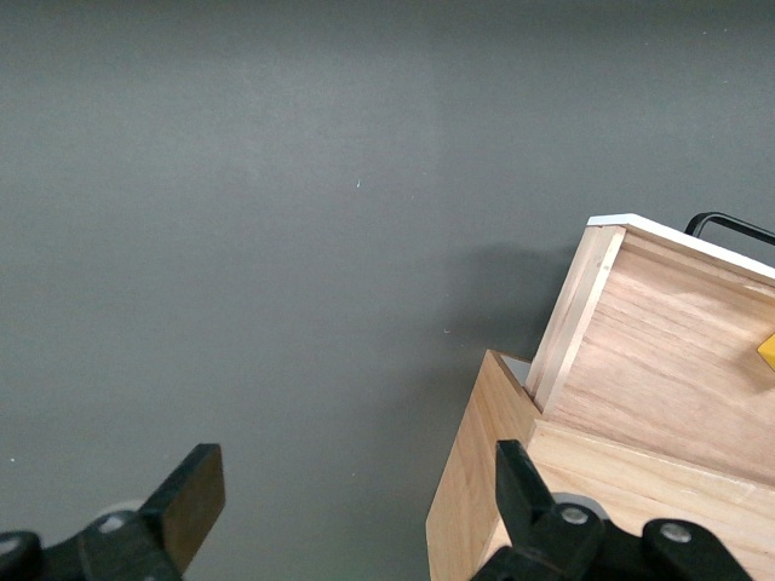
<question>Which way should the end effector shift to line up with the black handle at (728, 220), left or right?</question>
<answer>right</answer>
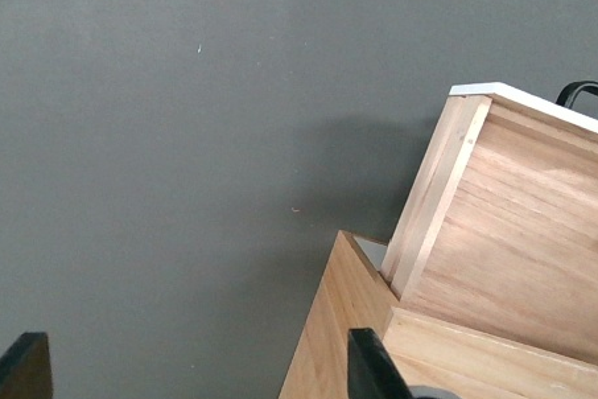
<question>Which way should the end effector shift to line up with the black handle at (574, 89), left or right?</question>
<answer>right</answer>
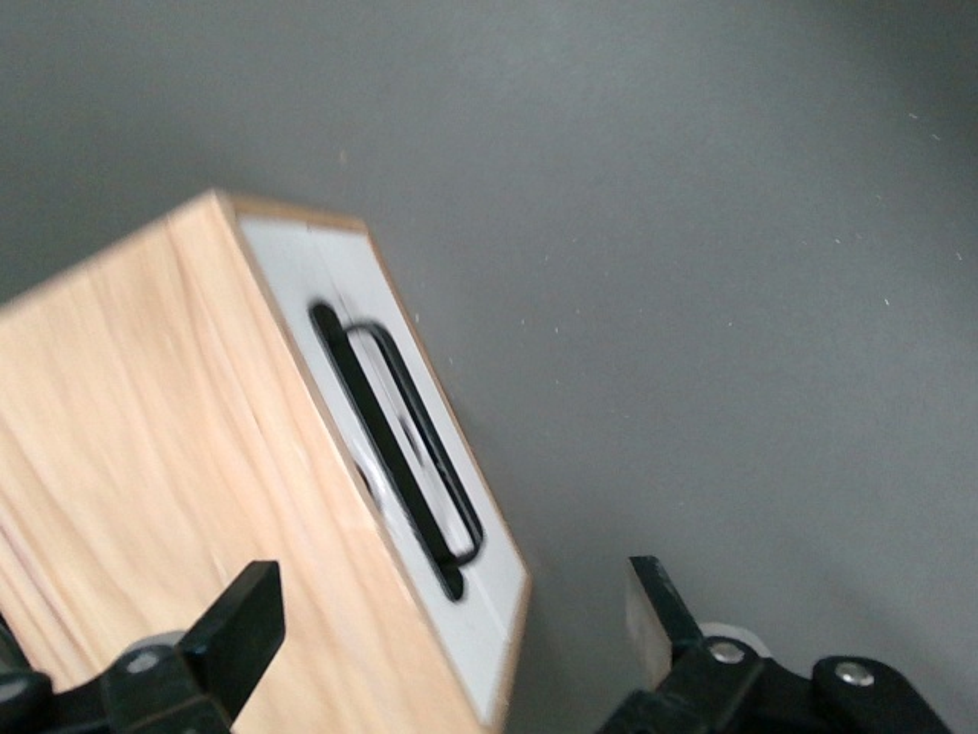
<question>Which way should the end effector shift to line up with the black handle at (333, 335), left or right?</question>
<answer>left</answer>
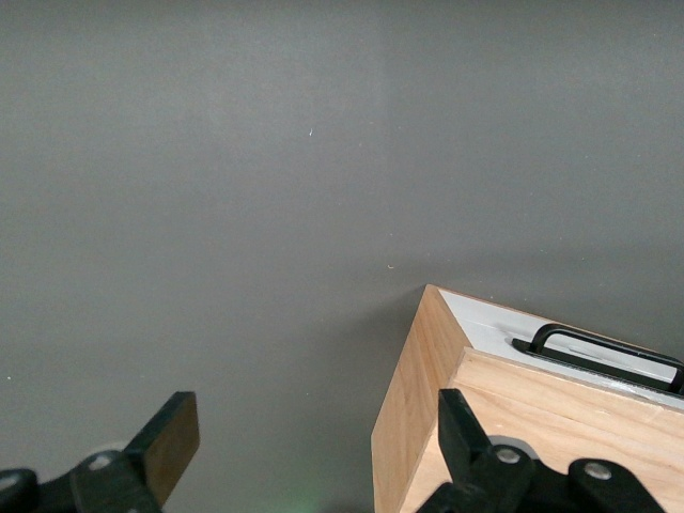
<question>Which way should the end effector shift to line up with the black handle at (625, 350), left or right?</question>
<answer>right</answer>
